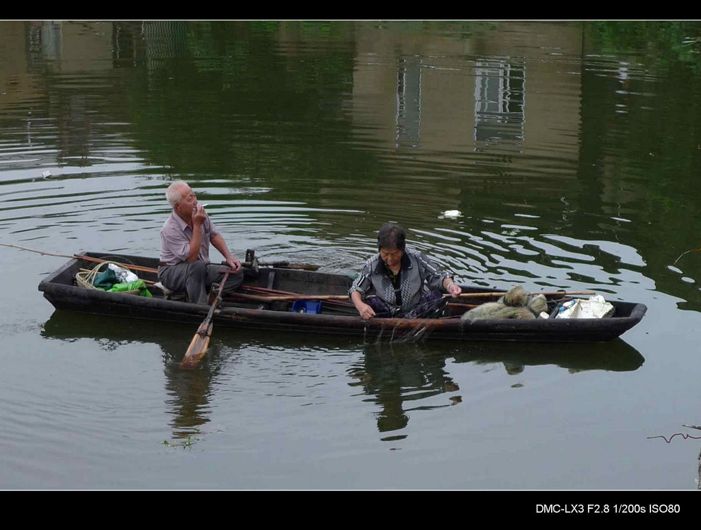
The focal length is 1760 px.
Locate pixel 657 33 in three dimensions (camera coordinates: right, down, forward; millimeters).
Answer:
(8923, -6725, 51094)

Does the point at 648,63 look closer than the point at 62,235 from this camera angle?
No

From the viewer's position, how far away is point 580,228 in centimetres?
2358

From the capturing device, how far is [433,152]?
31.7 metres

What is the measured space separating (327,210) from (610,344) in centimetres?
839

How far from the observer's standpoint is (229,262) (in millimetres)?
18328

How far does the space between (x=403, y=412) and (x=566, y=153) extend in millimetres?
16714

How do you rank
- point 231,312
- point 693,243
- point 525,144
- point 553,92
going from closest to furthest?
1. point 231,312
2. point 693,243
3. point 525,144
4. point 553,92

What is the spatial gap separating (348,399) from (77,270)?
5.09m

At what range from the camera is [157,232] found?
23.5 meters

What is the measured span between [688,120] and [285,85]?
11.0 m

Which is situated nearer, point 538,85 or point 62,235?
point 62,235

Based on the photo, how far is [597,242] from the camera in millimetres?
22516

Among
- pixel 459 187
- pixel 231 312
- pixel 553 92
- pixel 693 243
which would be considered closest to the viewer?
pixel 231 312

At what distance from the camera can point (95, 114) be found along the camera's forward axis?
36125mm

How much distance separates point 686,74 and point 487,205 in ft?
58.6

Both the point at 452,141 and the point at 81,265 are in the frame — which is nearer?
the point at 81,265

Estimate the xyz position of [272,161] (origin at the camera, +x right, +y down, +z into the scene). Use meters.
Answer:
(-1.32, -1.75, 29.62)

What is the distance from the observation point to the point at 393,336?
1714cm

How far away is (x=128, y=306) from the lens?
59.4 ft

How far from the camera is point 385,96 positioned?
40219mm

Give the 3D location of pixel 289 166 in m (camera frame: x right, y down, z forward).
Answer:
(-1.00, -1.63, 29.08)

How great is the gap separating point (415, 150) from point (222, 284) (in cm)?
1433
